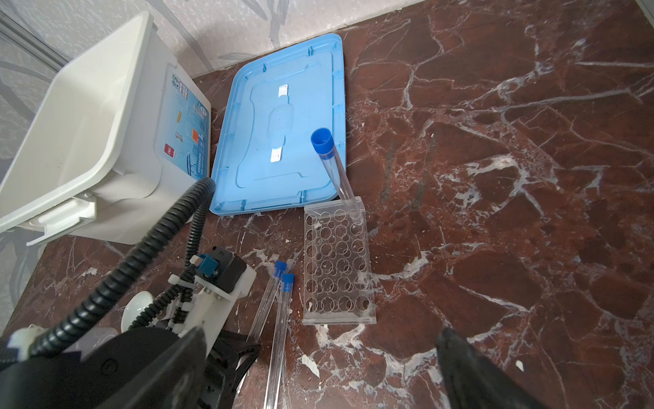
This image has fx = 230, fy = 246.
Moving the blue lid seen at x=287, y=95 and the tube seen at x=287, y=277 only sideways so that one eclipses the other as seen from the camera, which gets eclipsed, the blue lid or the tube? Answer: the blue lid
Cropping slivers off the image's lower edge, which object is lost sooner, the tube or the blue lid? Answer: the tube
To touch the blue lid, would the camera have to travel farther than the tube is from it? Answer: yes
